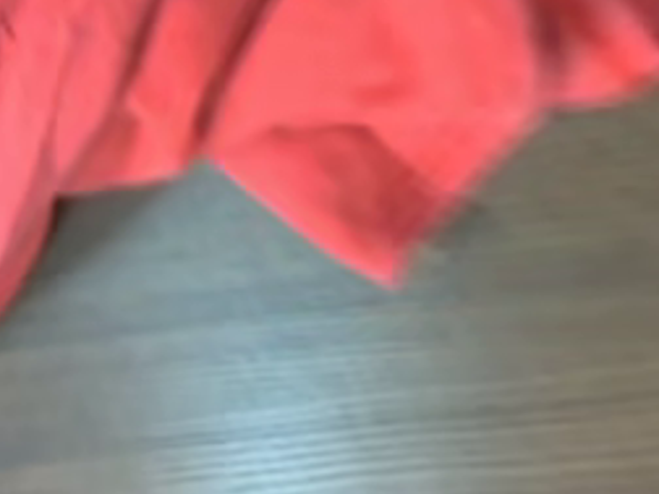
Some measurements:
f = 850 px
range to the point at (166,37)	7.9 inches
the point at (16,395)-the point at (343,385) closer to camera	The point at (343,385)
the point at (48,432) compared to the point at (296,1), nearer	The point at (296,1)
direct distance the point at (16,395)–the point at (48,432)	0.7 inches
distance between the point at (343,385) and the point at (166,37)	5.2 inches
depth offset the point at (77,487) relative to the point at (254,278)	2.3 inches
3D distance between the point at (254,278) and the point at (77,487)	4.8 inches
